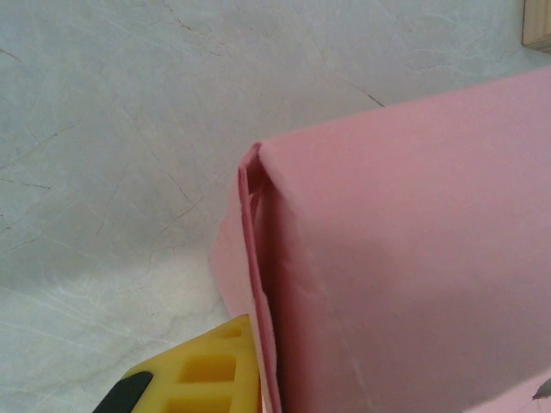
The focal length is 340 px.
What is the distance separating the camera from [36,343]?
4.69 inches

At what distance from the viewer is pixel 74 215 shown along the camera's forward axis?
12.3cm

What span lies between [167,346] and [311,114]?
11.5cm

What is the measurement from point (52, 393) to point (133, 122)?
10.4cm

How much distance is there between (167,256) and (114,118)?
5.6 cm

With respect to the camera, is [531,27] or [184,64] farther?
[531,27]

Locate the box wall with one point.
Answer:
[405,258]

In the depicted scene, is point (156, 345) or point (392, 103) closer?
point (156, 345)

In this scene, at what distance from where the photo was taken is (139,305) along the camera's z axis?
13.0cm

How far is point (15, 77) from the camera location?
0.12 metres

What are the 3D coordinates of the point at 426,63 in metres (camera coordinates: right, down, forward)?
(0.080, -0.074, 0.171)

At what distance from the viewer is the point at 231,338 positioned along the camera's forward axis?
0.252 feet

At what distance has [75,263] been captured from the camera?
0.403ft

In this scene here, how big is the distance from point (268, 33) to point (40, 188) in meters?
0.11

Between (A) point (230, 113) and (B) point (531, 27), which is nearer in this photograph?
(A) point (230, 113)

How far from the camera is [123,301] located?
128 mm

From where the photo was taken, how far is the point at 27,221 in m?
0.12

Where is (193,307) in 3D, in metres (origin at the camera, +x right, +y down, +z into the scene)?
(-0.031, 0.040, 0.136)
